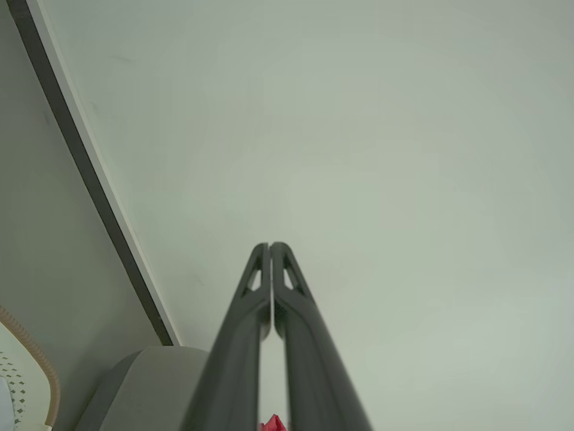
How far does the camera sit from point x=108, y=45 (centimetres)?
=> About 53.8 cm from the camera.
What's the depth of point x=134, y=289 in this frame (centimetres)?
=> The depth is 84.0 cm.
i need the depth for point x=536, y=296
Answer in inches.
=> Approximately 33.2 in.
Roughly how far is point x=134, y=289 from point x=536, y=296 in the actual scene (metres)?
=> It's about 1.171 m.
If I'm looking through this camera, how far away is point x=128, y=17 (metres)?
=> That's 0.518 m.
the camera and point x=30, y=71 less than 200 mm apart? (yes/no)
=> No
